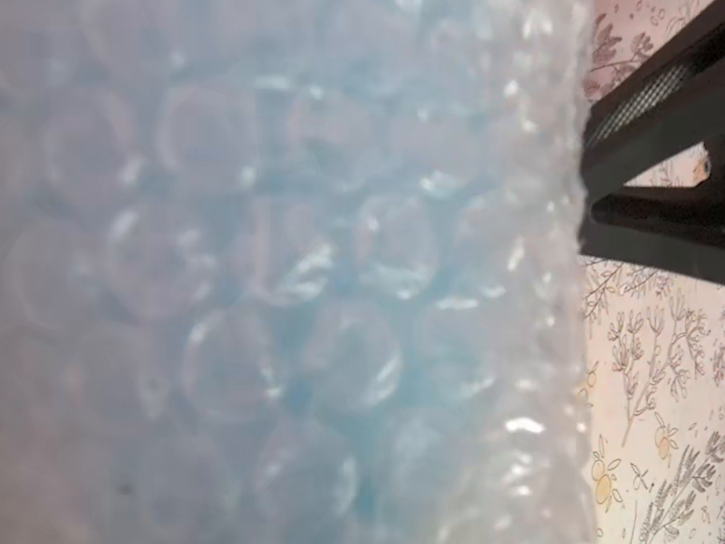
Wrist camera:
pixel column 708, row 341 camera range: 30.3 cm
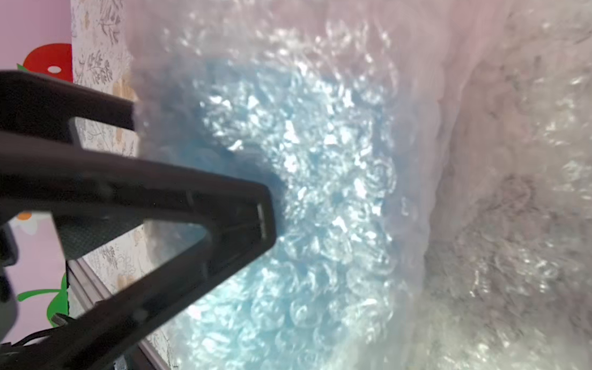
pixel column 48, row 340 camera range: 8.2 cm
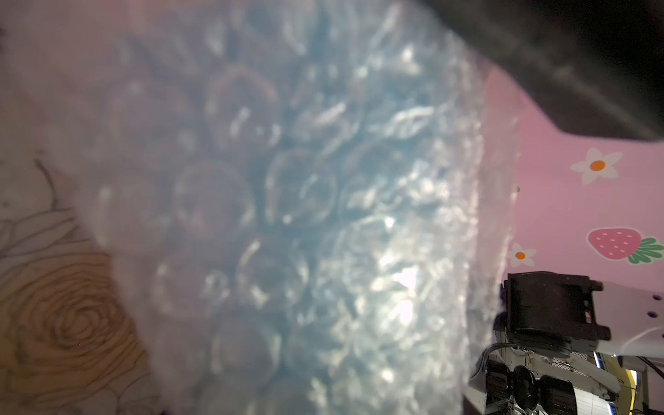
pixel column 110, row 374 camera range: 6.6 cm
